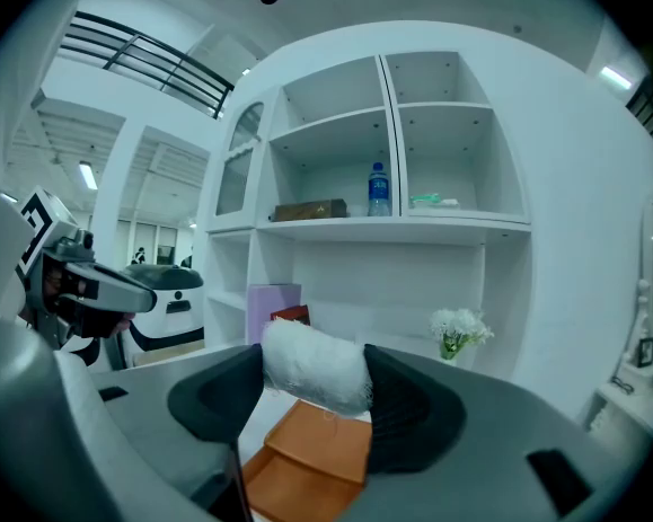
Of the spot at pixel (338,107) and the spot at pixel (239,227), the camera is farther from the spot at pixel (338,107).
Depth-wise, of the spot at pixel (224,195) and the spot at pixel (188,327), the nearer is the spot at pixel (224,195).
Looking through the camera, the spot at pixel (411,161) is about 55.0 cm away.
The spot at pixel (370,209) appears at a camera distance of 51.4 cm.
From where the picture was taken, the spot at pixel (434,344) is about 46.5 cm away.
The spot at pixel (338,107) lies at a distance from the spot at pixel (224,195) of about 65.1 cm.
